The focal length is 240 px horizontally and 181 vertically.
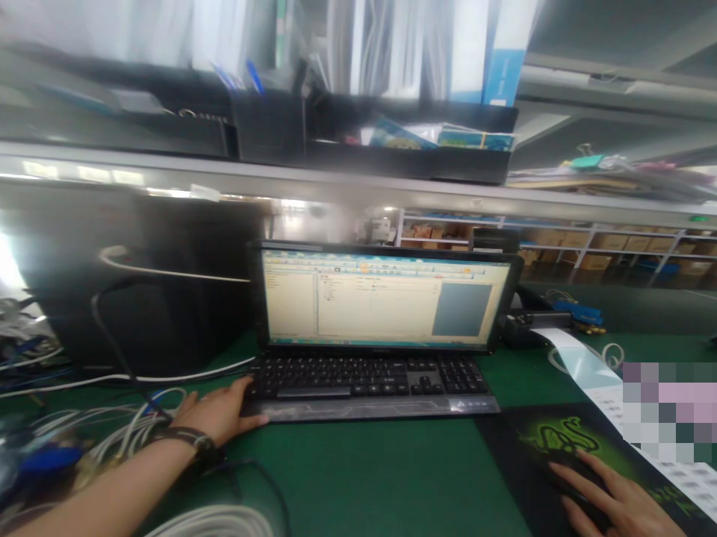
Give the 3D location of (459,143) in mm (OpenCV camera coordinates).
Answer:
(123, -203, 271)

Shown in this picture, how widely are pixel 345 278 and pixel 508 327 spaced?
0.437 metres

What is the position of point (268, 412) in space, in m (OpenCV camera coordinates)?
(-0.132, 0.291, 0.384)

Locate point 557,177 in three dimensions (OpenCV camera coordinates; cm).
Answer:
(27.3, -16.8, 28.4)

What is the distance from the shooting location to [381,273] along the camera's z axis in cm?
39.8

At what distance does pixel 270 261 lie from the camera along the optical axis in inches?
16.14

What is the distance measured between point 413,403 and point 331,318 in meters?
0.231

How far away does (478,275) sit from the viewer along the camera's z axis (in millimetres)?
379

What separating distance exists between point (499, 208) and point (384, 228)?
0.734m

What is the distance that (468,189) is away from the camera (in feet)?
1.038

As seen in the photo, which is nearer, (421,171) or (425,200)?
(421,171)

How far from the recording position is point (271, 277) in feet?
1.375

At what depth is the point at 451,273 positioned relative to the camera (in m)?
0.384

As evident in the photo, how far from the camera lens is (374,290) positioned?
1.345 feet

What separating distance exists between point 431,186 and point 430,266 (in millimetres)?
163

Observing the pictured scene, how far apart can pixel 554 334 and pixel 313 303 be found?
560 millimetres

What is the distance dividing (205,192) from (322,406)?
1.483 feet

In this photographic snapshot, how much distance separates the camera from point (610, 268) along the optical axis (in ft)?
16.914

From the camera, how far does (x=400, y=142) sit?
0.290 m
